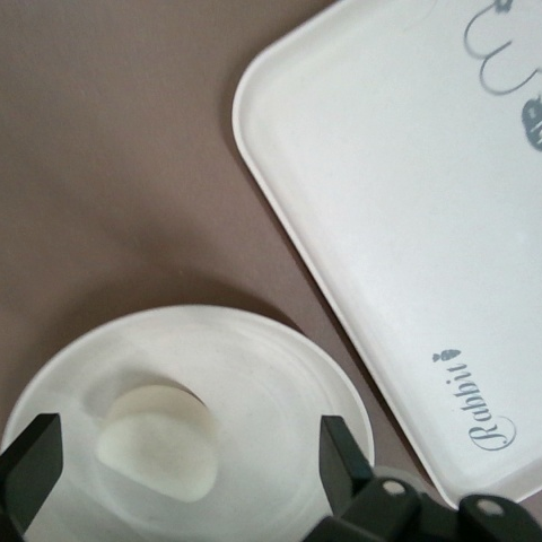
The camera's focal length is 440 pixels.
To reach the tray at <407, 127>, does the plate at <265, 383> need to go left or right, judging by the image? Answer: right
Assess: does a 30 millimeters forward motion of the gripper take the fingertips past the tray at <407, 127>? Answer: no
In the wrist camera image, which vertical direction is the tray at <407, 127> from the plate at <265, 383>? Reply with down or up. Answer: up
